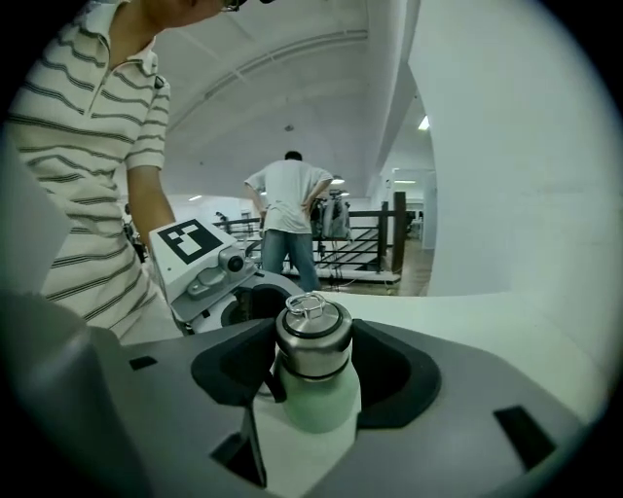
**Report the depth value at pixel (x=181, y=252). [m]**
approximately 0.113 m

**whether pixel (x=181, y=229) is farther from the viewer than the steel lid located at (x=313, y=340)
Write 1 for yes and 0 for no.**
1

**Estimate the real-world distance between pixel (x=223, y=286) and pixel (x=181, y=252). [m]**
approximately 0.053 m

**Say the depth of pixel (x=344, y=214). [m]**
approximately 1.453 m

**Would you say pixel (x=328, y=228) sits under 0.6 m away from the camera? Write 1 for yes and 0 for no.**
0

